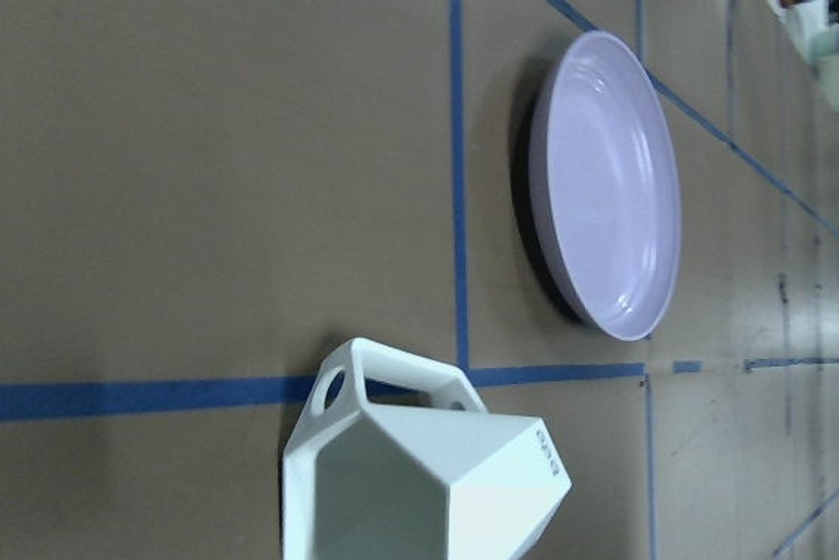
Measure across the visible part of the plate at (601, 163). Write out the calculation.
True size ≈ 18.8 cm
Opposite edges: (580, 36), (627, 338)
Apparent size = √((627 − 580)² + (338 − 36)²) = 306 px
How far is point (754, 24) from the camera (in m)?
0.84
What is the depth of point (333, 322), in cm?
27.8
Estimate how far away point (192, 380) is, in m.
0.23
